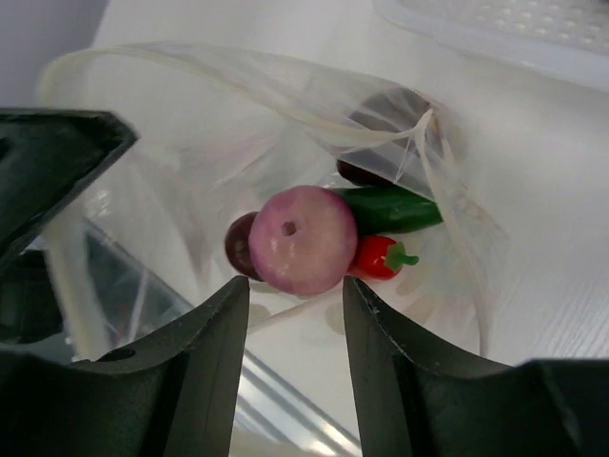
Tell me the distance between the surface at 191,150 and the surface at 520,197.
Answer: ~34 cm
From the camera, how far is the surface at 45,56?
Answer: ~55 cm
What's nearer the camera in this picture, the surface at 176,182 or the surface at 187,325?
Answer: the surface at 187,325
